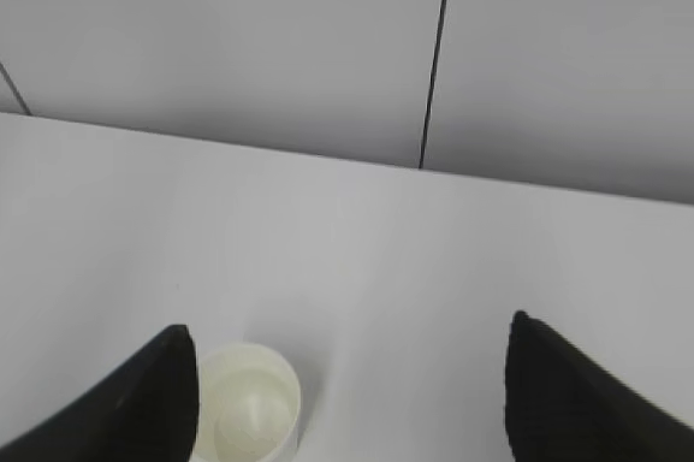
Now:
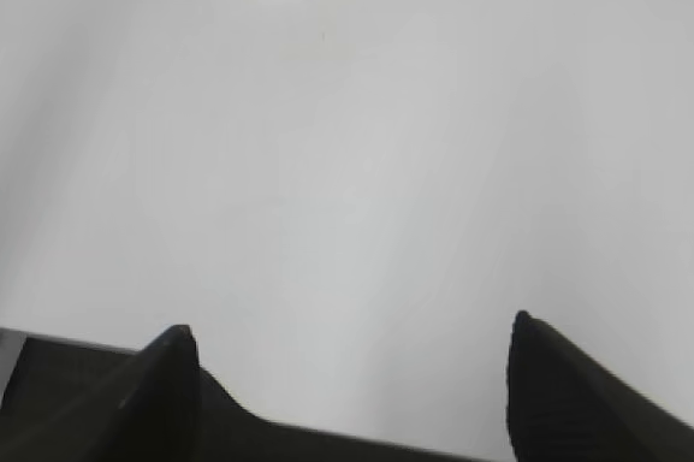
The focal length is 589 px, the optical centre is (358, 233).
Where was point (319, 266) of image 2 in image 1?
out of view
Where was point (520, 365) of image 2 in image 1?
on the gripper
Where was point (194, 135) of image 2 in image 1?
out of view
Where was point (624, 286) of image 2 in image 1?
out of view
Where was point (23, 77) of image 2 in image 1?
out of view
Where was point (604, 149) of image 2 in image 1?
out of view
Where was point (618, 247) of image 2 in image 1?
out of view
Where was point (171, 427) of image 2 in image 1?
on the gripper
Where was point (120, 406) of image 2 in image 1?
on the gripper
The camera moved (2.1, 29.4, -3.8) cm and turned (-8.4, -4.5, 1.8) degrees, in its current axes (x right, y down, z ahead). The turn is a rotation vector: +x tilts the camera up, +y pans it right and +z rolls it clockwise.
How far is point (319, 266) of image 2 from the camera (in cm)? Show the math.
In image 1: out of view, so can't triangulate
Depth by eye ≈ 36.8 cm
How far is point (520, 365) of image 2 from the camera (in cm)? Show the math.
In image 1: it moves with the camera, so can't triangulate
Depth by eye ≈ 11.9 cm
